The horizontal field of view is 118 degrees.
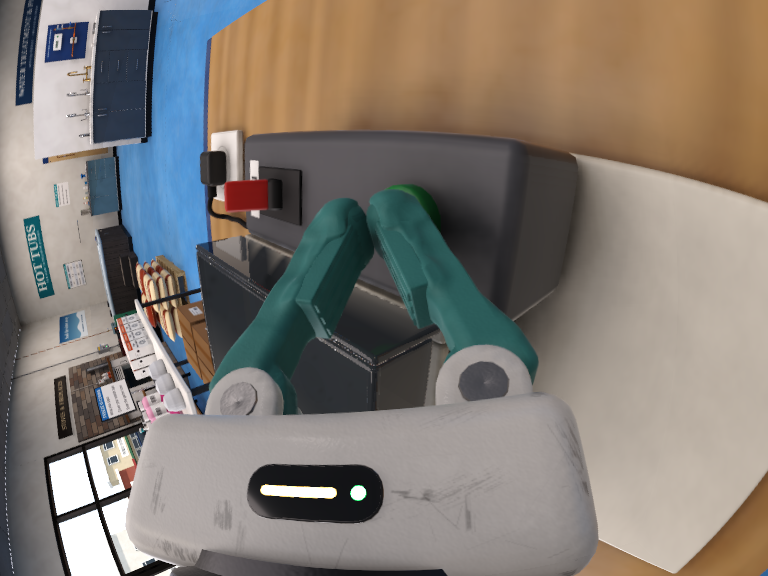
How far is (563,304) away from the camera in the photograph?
0.163 meters

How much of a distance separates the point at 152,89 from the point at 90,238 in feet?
20.511

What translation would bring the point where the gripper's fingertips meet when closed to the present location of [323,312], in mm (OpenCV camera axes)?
(-11, 29, -26)

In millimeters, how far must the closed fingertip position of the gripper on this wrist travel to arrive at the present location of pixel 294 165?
76

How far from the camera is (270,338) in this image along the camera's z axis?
0.280 feet

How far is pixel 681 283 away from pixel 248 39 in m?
0.422

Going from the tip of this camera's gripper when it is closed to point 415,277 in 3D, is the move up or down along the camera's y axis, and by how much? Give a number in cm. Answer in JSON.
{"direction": "down", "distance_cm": 2.0}

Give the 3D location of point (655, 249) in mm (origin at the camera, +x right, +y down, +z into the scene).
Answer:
(113, -16, 126)

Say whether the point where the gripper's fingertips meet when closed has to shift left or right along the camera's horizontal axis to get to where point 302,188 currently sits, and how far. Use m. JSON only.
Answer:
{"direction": "left", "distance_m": 0.035}

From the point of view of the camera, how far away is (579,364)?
16.3 centimetres

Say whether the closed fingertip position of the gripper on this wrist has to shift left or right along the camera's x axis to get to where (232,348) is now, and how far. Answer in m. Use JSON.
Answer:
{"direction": "left", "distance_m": 0.033}

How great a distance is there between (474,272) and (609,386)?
0.332 feet

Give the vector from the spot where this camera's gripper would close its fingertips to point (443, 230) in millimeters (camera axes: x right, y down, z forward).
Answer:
(24, 3, 1)

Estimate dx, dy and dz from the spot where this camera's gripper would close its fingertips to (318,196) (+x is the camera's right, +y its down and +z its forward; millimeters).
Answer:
(-26, -19, 45)

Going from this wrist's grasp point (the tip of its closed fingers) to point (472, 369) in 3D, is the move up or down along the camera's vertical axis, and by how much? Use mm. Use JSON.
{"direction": "down", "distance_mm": 37}

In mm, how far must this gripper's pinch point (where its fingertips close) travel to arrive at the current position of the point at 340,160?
44

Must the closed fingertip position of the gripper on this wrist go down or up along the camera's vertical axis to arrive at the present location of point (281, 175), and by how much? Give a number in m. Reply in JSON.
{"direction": "up", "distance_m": 0.035}

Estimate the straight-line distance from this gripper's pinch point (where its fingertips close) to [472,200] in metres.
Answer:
0.033

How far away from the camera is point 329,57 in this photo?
24.2 cm

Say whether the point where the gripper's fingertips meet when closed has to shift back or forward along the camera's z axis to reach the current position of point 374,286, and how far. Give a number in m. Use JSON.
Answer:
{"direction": "forward", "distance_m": 0.039}
